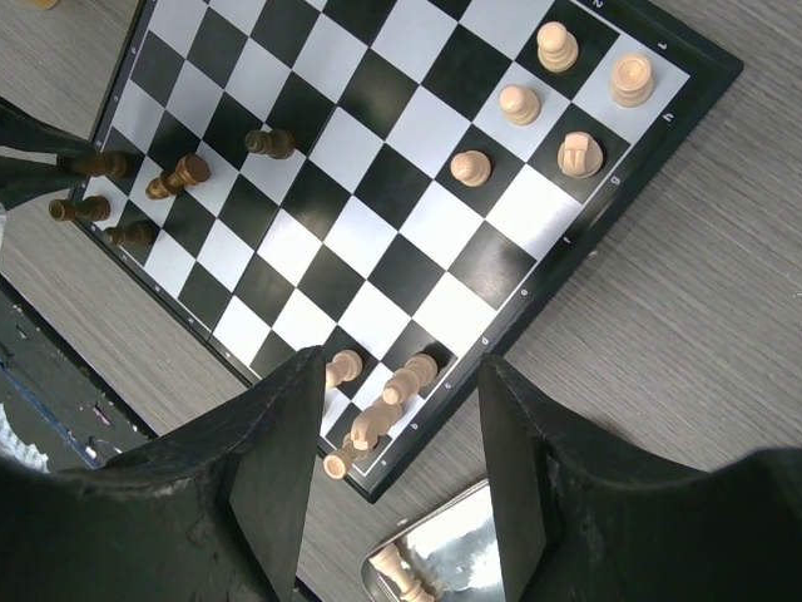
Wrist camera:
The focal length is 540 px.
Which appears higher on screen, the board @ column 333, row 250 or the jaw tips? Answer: The board @ column 333, row 250
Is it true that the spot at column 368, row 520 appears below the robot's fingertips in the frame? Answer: Yes
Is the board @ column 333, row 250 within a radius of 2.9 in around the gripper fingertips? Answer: No
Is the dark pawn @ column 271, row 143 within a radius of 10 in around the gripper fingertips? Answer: Yes
